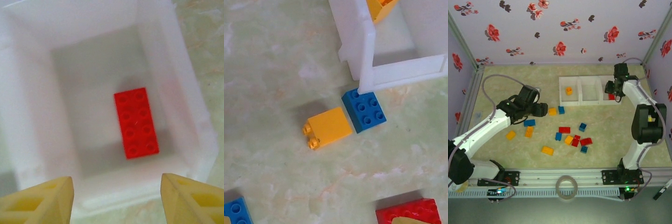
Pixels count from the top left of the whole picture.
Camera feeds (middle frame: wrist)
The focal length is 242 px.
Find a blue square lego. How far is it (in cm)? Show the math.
Pixel: (364, 110)
Endpoints: (355, 89), (372, 127)
Size in the image = √((372 - 355)² + (127 - 89)²) = 42 px
Actual size ≈ 4.7 cm
Distance from the camera = focal length × actual size / size in the image = 242 × 4.7 / 42 = 27.1 cm
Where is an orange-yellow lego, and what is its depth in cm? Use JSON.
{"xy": [326, 128], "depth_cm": 24.8}
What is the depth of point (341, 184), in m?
0.271
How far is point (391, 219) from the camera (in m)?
0.253
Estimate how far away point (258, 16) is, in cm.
29.4
